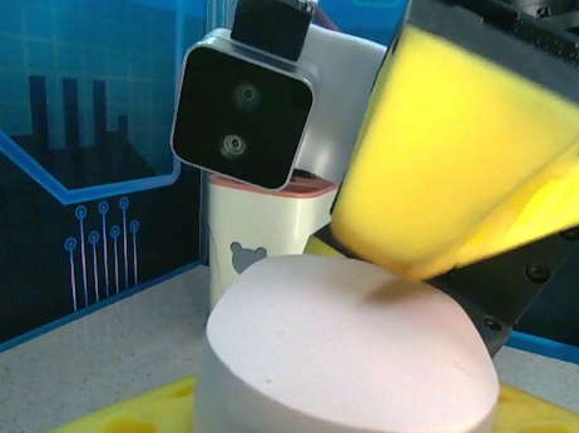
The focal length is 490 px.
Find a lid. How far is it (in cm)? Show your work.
Position in the image: (347, 374)
Edges: (205, 347), (493, 409)
Span in pixels = √((493 - 205)² + (409 - 347)²) = 295 px
True span ≈ 3.4 cm
Distance = focal length × true span / span in pixels = 490 × 3.4 / 295 = 5.6 cm
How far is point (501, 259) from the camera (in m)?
0.141
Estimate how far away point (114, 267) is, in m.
0.713
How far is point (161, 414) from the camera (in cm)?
7.0
